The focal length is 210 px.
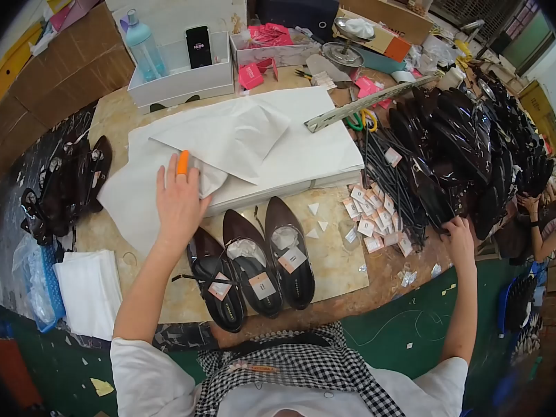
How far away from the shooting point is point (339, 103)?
600 millimetres

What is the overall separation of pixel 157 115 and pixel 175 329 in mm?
588

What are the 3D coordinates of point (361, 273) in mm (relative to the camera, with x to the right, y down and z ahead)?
(196, 152, 460)

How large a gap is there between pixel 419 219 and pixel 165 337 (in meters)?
0.719

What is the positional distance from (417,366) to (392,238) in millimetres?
1477

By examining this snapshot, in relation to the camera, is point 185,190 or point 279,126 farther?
point 279,126

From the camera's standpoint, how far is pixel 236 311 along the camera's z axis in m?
0.412

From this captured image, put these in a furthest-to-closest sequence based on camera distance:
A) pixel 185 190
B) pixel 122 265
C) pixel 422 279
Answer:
pixel 422 279, pixel 122 265, pixel 185 190

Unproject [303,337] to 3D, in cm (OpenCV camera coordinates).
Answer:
(5.4, 27.5, 39.4)

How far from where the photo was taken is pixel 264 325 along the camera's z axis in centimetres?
42.2

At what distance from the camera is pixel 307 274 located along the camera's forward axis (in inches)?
17.42

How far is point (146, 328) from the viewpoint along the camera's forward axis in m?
0.259

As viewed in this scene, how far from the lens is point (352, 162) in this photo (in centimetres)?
45.0

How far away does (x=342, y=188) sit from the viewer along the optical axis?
19.96 inches

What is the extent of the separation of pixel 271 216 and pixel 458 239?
430mm

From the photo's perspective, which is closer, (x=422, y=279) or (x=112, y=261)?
(x=112, y=261)

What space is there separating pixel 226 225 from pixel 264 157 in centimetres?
16.2

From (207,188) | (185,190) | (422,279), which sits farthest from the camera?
(422,279)

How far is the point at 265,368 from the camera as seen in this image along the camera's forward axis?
0.806 feet

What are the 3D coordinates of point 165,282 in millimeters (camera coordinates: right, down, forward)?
(-185, 120, 301)

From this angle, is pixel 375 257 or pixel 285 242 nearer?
pixel 285 242

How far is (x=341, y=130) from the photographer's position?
0.475 m

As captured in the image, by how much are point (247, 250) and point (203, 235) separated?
0.110m
